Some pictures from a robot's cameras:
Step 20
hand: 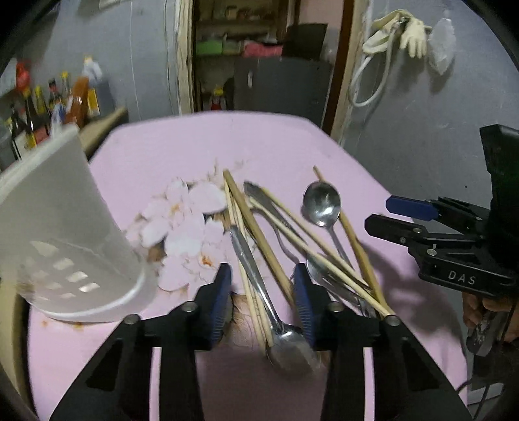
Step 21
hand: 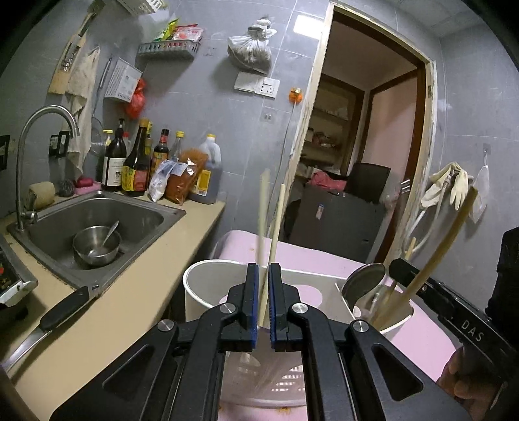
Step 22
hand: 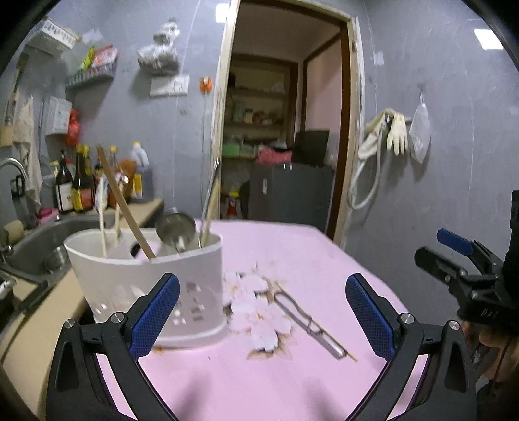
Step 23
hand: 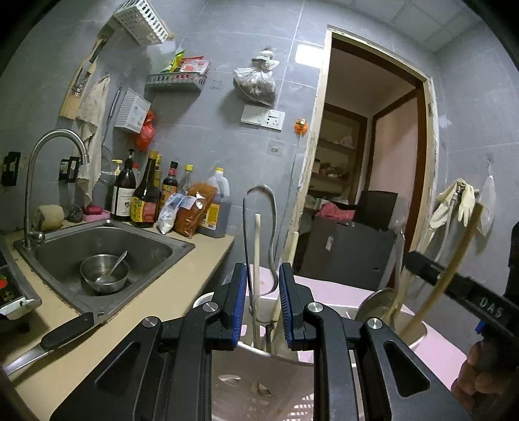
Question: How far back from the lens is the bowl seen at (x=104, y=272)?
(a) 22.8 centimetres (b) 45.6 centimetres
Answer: b

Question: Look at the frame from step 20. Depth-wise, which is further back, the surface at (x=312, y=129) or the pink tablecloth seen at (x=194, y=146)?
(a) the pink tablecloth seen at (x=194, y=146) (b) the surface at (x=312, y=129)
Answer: b

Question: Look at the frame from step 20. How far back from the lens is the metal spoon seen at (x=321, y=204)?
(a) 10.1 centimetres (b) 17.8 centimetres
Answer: b

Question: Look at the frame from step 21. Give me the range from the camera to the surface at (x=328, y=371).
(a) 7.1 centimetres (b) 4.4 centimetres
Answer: b

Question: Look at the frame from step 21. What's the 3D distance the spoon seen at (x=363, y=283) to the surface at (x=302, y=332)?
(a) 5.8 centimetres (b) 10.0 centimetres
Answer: b

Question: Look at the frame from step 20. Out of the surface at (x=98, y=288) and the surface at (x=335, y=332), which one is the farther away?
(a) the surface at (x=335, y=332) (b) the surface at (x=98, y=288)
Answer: b

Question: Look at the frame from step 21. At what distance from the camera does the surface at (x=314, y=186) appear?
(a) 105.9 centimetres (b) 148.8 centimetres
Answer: b

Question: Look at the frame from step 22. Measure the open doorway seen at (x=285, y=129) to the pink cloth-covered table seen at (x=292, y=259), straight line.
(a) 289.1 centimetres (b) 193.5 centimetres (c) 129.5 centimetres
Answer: b

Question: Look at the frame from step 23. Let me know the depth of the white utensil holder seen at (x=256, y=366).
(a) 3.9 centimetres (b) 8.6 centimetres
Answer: b

